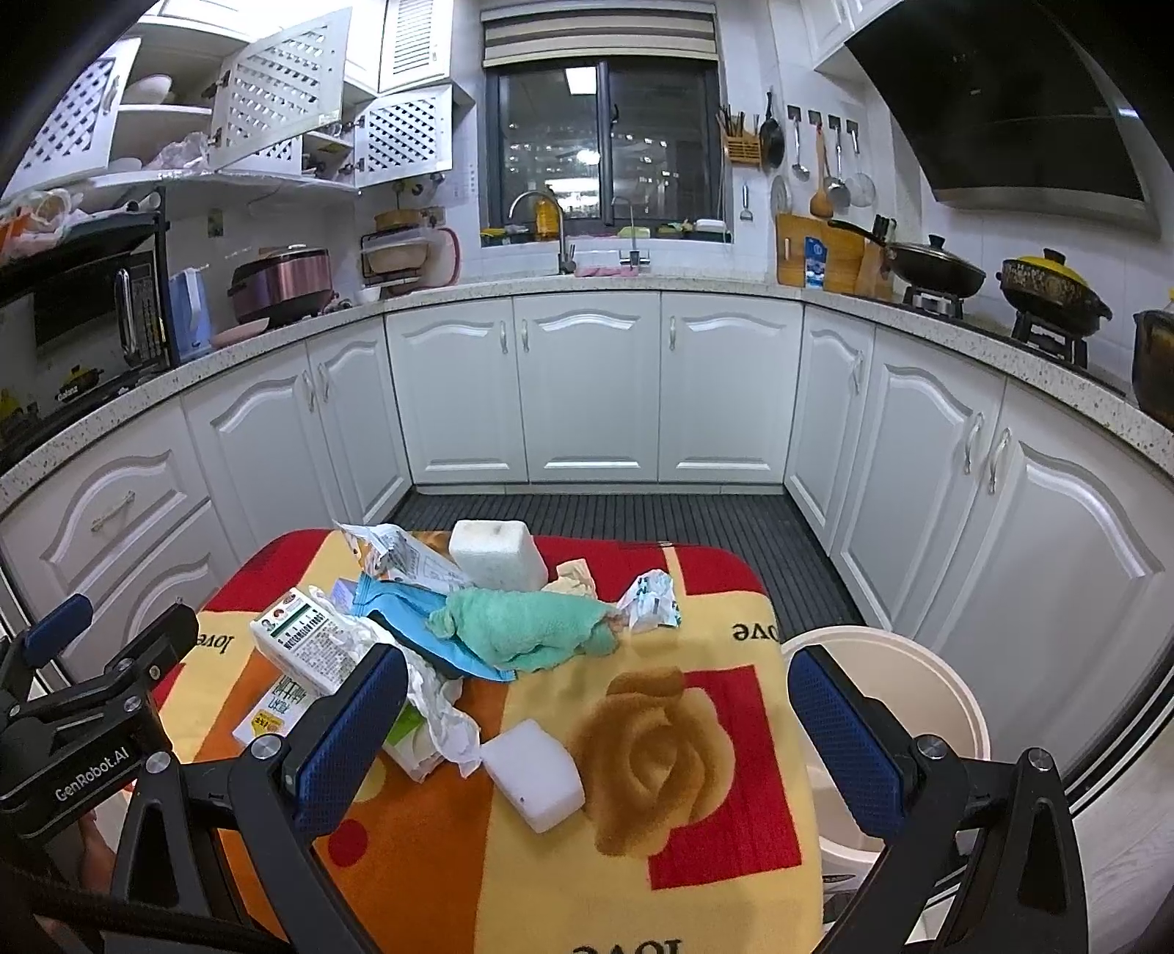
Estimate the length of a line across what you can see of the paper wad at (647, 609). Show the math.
Physical size ≈ 4.4 cm
Endpoints: (639, 575), (652, 629)
Apparent size = √((652 − 639)² + (629 − 575)²) = 56 px
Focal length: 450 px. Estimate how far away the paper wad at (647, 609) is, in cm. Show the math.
Depth = focal length × physical size ÷ apparent size = 450 × 4.4 ÷ 56 = 35.4 cm
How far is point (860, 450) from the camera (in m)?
0.970
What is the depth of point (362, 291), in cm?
139.8
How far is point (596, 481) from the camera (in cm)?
159.1
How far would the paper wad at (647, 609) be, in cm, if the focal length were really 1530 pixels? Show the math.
Depth = focal length × physical size ÷ apparent size = 1530 × 4.4 ÷ 56 = 120.2 cm
